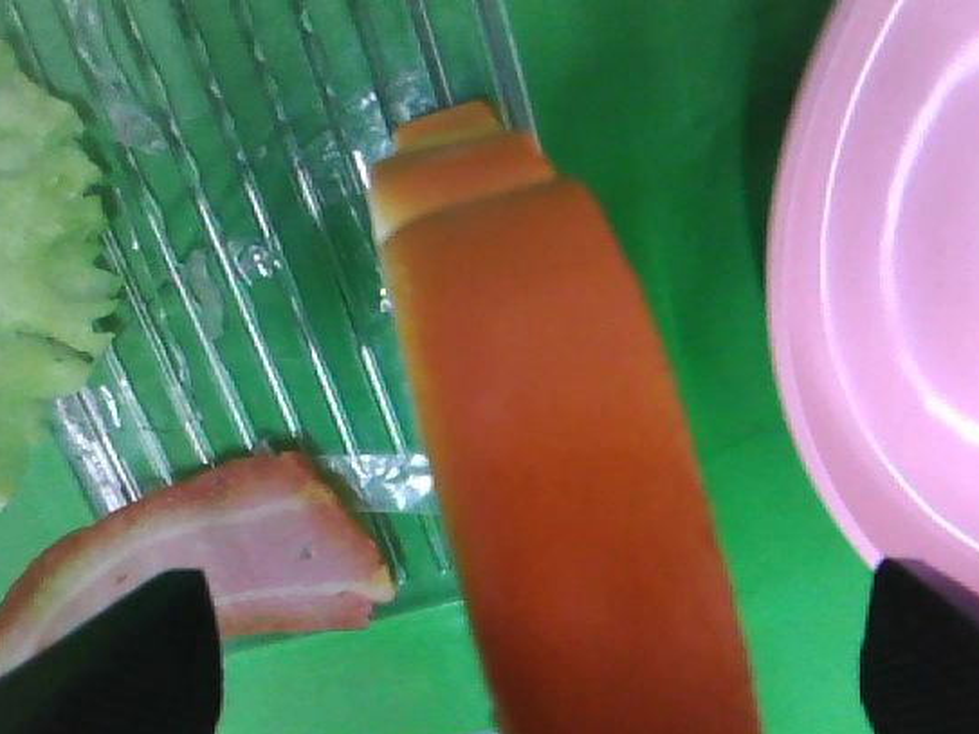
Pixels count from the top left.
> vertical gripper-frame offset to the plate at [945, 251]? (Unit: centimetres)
Up: 3.5cm
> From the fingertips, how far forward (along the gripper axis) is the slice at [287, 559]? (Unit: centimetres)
8.0cm
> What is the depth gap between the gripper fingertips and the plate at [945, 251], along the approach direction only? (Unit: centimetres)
7.7cm
